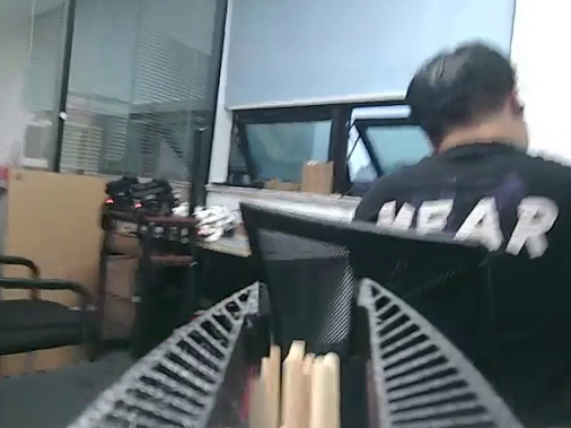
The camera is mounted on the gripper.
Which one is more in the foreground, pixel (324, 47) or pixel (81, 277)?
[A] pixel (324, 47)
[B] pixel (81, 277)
[B]
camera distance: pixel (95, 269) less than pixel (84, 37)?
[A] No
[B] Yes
[B]
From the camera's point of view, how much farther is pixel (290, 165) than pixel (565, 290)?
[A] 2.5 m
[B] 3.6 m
[A]
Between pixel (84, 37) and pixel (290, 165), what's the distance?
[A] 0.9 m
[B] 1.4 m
[B]
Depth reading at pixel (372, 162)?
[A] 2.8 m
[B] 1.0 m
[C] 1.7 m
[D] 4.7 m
[A]
